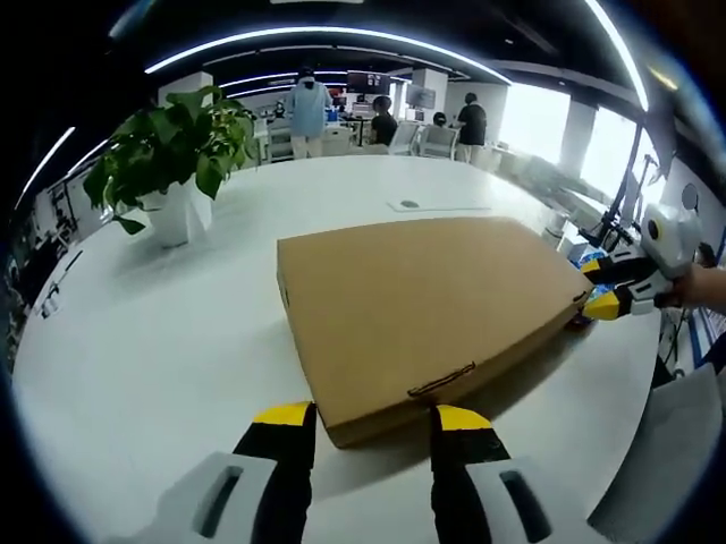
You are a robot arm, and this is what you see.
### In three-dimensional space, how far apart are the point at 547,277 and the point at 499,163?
About 178.7 inches.

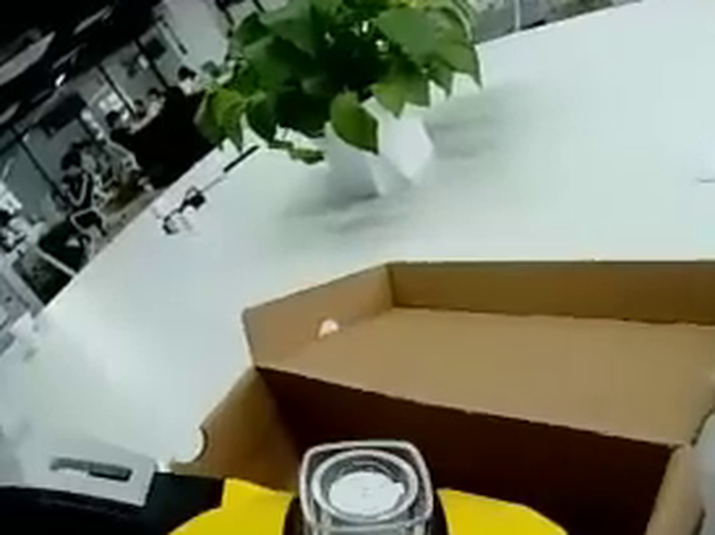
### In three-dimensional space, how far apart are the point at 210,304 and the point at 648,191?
About 23.0 inches.

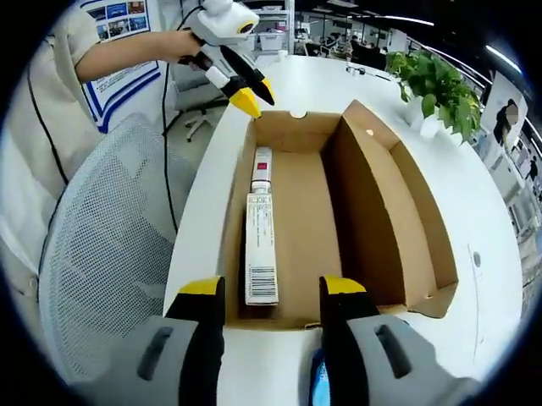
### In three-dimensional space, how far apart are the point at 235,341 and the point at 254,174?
About 9.0 inches.

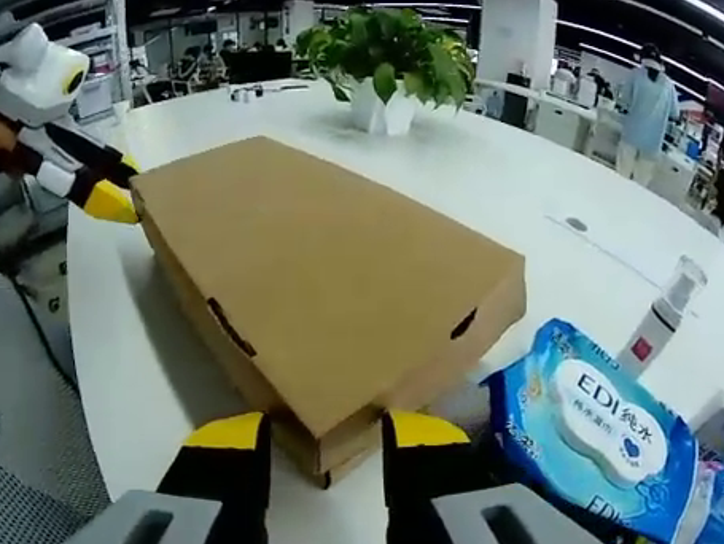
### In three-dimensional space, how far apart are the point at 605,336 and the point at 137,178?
About 17.9 inches.

